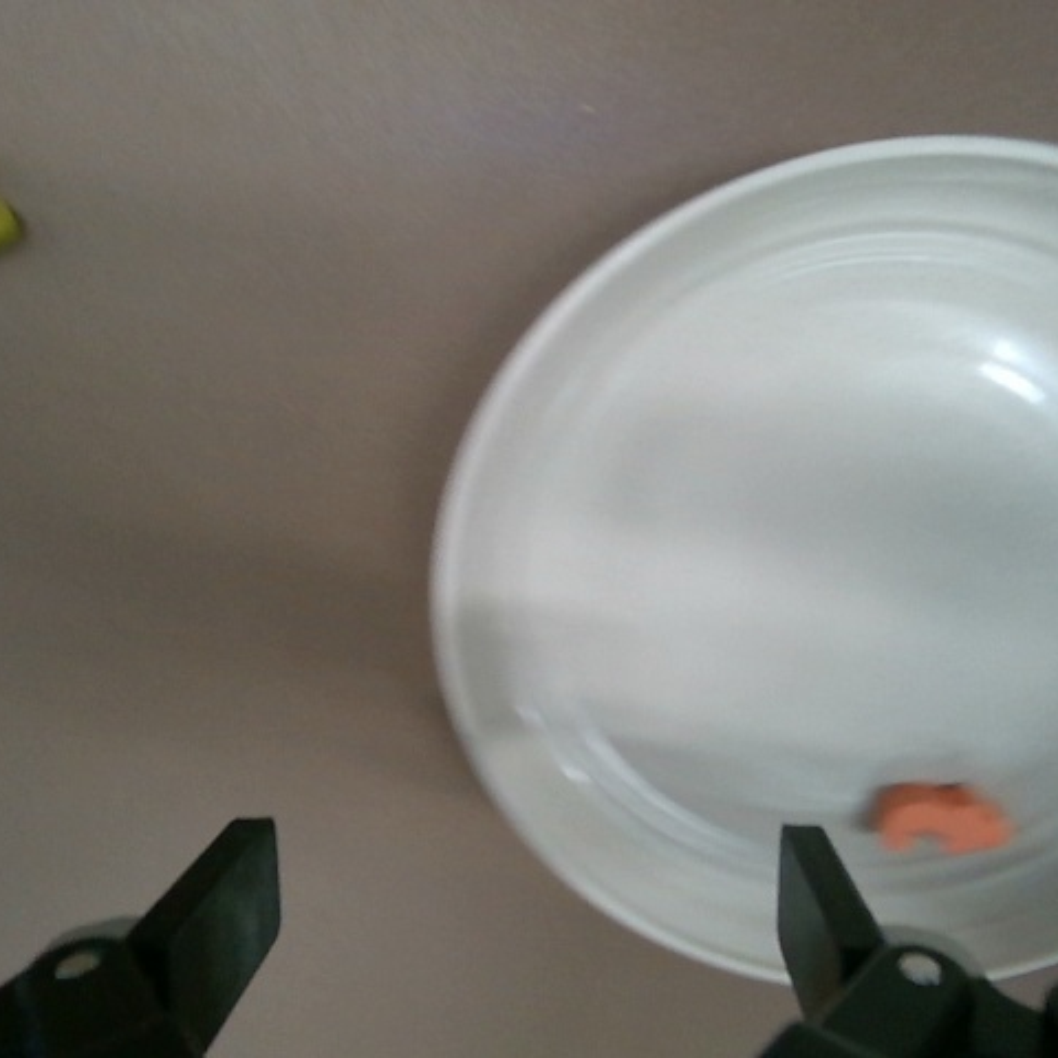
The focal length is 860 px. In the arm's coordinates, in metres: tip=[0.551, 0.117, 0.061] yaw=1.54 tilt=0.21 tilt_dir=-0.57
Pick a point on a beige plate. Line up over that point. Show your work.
Beige plate: pixel (609, 397)
Where the gripper would land: (569, 708)
Offset right in the image: about 0.011 m
Offset up in the image: about 0.077 m
Image right, in the arm's axes = (cos(yaw), sin(yaw)) = (cos(1.54), sin(1.54)) = (0.031, 1.000)
Image up, in the arm's axes = (-sin(yaw), cos(yaw)) = (-1.000, 0.031)
Move = offset right * image right + offset up * image up = 0.011 * (0.031, 1.000) + 0.077 * (-1.000, 0.031) = (-0.077, 0.013) m
New position = tip + move = (0.551, 0.117) + (-0.077, 0.013) = (0.474, 0.130) m
Length of the move = sqrt((-0.077)^2 + 0.013^2) = 0.078 m
Lined up to begin with (within 0.02 m)? 0.078 >= 0.02, so no
